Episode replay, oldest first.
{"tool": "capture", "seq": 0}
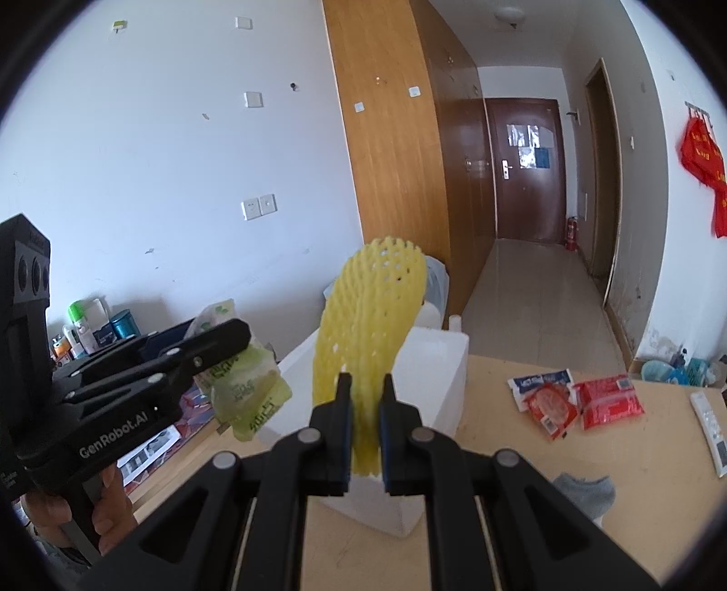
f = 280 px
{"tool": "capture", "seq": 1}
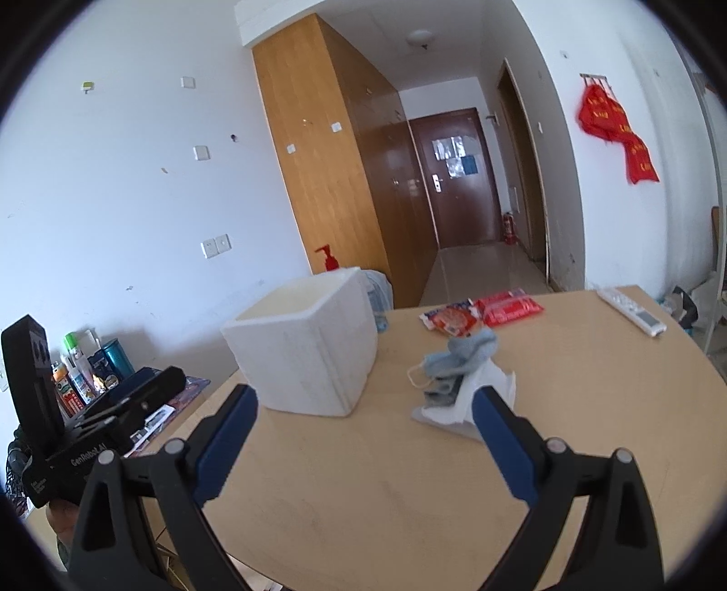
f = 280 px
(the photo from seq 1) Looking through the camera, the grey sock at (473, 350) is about 0.32 m away.
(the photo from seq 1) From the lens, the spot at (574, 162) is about 1.04 m away.
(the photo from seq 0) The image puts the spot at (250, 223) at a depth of 1.08 m.
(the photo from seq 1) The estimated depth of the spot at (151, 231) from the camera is 0.90 m.
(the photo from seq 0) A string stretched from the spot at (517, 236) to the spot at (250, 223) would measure 3.57 m.
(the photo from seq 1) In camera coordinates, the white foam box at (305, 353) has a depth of 0.33 m.
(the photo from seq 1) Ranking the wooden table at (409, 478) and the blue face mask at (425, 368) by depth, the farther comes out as the blue face mask.
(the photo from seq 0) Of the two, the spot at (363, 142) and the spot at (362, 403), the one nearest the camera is the spot at (362, 403).
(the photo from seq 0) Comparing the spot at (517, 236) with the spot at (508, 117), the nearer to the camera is the spot at (508, 117).
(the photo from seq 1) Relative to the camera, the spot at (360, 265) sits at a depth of 1.87 m.
